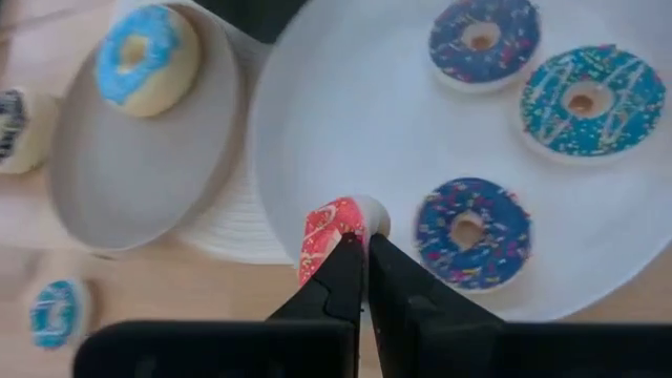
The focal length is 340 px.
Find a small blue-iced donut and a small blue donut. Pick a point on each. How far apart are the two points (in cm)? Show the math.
Small blue-iced donut: pixel (475, 225), depth ~ 13.9 cm
Small blue donut: pixel (599, 72), depth ~ 13.2 cm
Offset across the image ~ 7.6 cm
Depth offset = 13.9 - 13.2 = 0.7 cm
Straight-line distance = sqrt(offset across the image**2 + depth offset**2) = sqrt(7.6**2 + 0.7**2) = 7.6 cm
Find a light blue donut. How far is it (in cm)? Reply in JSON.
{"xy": [148, 24], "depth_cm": 23.8}
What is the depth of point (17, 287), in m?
0.294
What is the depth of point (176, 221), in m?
0.211
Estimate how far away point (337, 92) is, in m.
0.198
